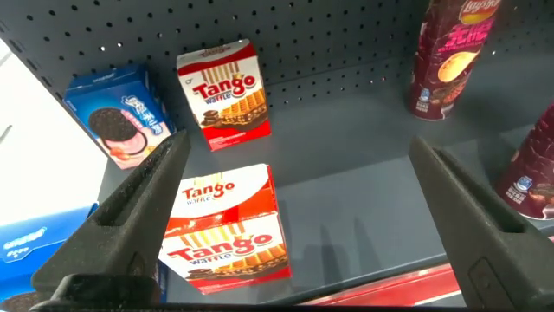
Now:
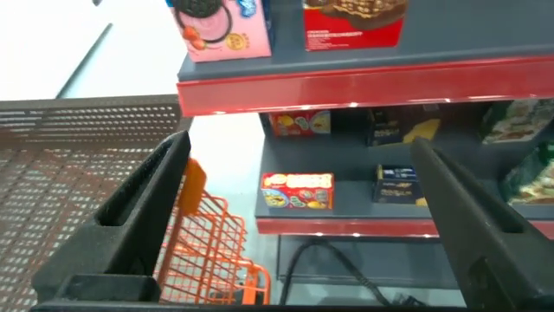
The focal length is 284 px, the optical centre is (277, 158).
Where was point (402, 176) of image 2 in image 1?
hidden
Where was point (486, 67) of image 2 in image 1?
[371, 290]
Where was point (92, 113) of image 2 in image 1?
out of view
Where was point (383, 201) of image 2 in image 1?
out of view
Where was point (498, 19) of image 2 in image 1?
[372, 219]
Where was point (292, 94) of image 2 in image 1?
out of view
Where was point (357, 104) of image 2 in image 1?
out of view
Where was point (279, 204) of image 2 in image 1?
out of view
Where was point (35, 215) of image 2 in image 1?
out of view
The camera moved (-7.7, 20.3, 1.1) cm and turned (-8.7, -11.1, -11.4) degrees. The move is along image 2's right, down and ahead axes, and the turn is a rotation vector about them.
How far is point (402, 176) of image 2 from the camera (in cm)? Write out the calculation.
In image 1: hidden, so can't triangulate
Estimated depth: about 59.3 cm
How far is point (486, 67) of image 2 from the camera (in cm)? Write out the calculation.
In image 1: (371, 290)
Lens distortion: small
Without the rotation = (371, 290) rotated by (8.7, 11.1, 11.4) degrees = (403, 270)
Shift in y = 270 - 67 = 203 px
Pixels from centre = 270 - 158 = 112 px
Depth = (focal length * move down - pixels from centre * move ahead) / shift = (284 * 20.3 - 112 * 1.1) / 203 = (5765.2 - 123.2) / 203 = 5642 / 203 = 27.8 cm
